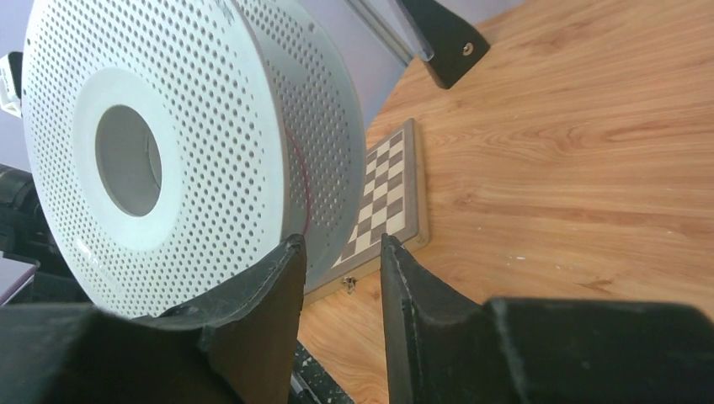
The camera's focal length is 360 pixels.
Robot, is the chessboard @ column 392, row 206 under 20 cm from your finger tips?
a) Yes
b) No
b) No
